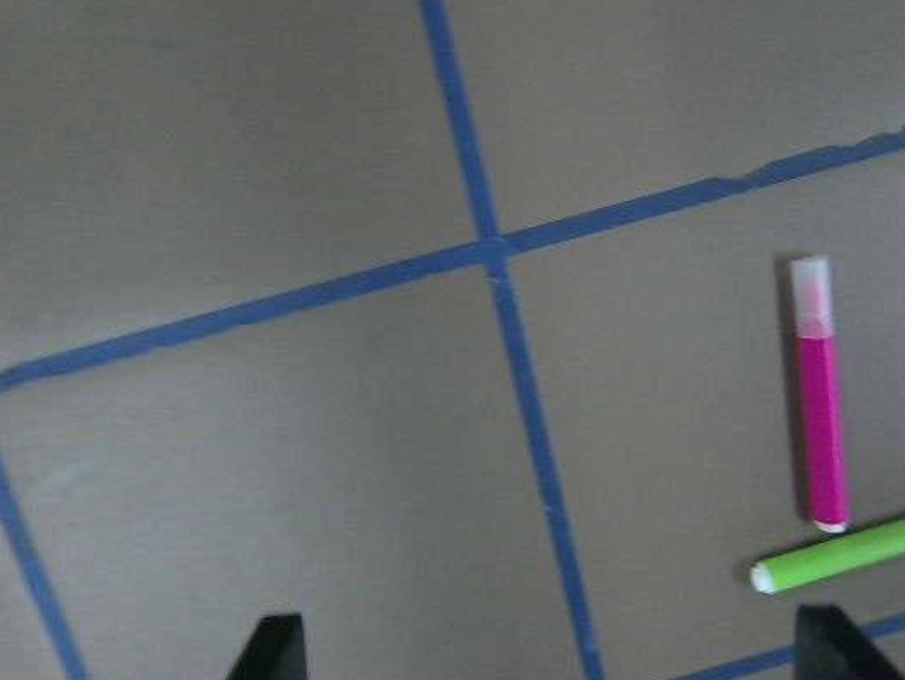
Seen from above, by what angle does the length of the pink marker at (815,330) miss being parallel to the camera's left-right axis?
80°
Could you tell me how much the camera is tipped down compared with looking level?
77°
